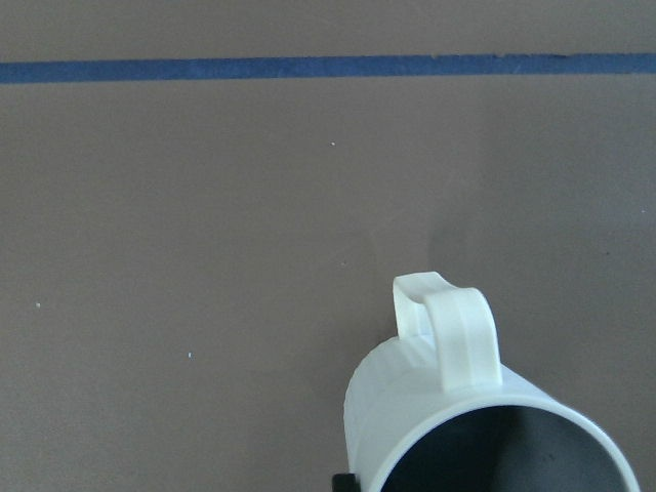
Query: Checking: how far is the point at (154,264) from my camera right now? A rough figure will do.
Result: The camera is 24 cm from the point at (154,264).
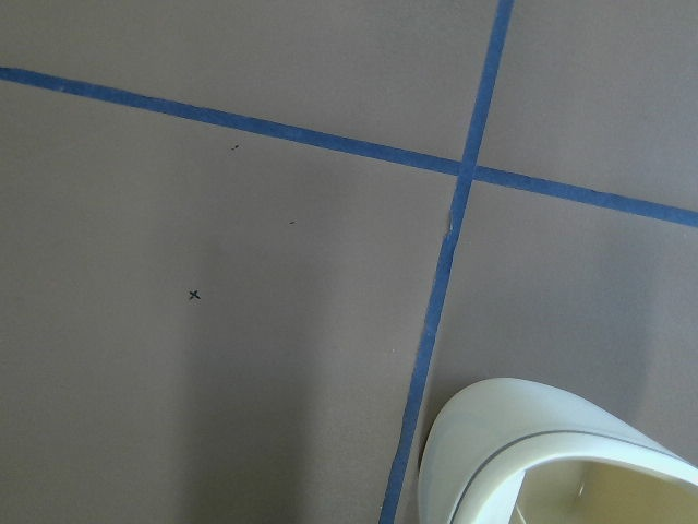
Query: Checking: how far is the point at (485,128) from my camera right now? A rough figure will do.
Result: The camera is 34 cm from the point at (485,128).
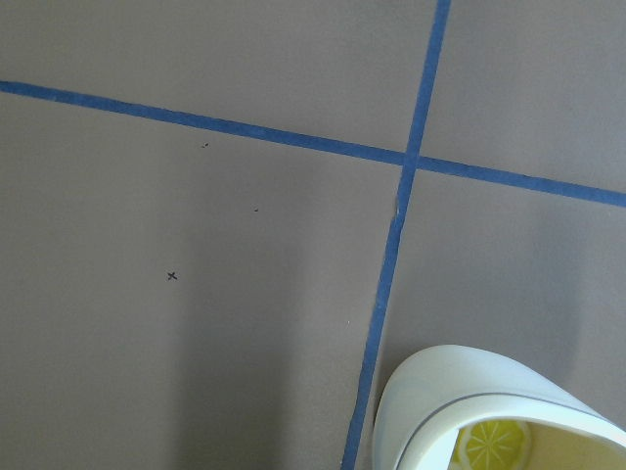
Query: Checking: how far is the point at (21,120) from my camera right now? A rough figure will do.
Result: The camera is 36 cm from the point at (21,120).
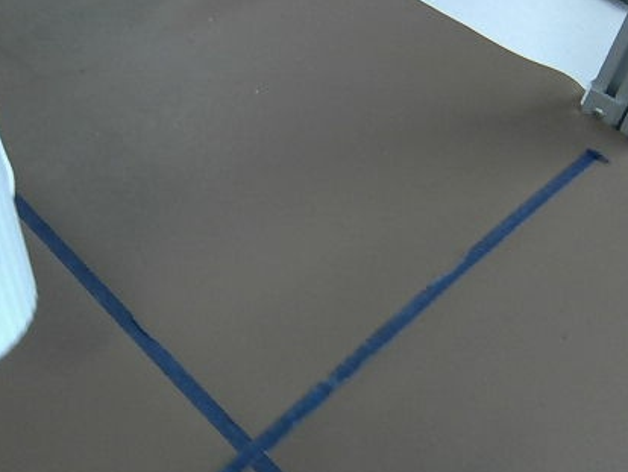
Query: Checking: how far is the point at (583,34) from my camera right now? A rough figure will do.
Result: The camera is 82 cm from the point at (583,34).
